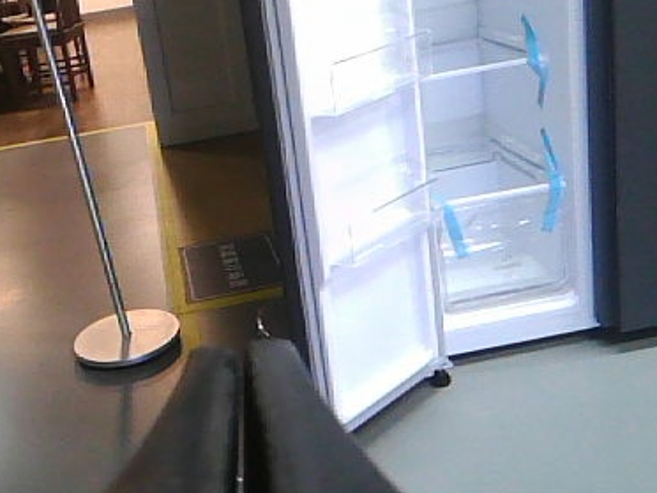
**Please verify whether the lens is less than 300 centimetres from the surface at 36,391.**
Yes

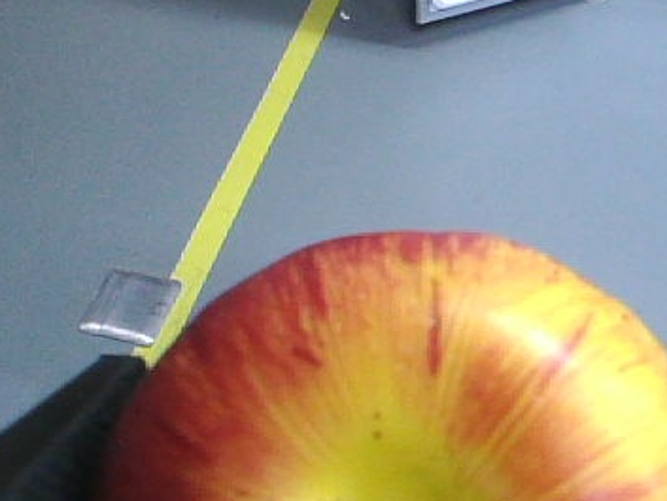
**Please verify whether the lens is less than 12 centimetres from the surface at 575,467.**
Yes

